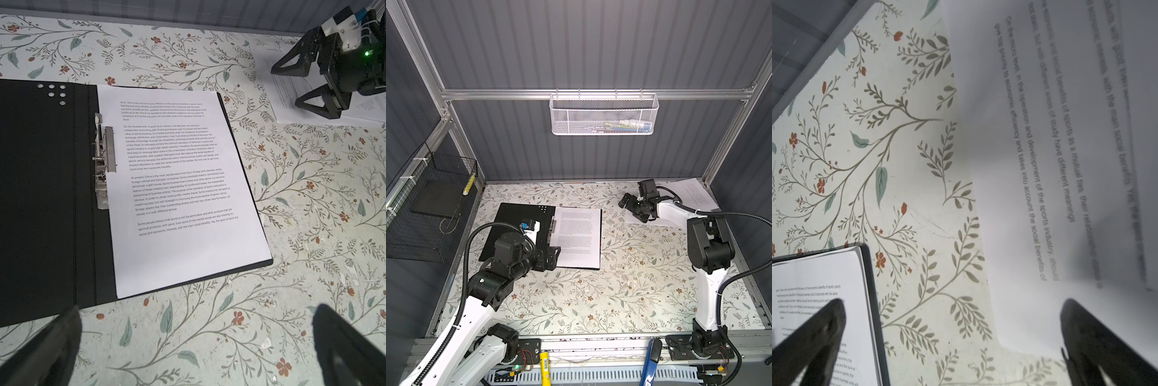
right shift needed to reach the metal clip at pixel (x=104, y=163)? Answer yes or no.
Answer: no
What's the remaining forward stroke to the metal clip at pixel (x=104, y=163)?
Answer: 24 centimeters
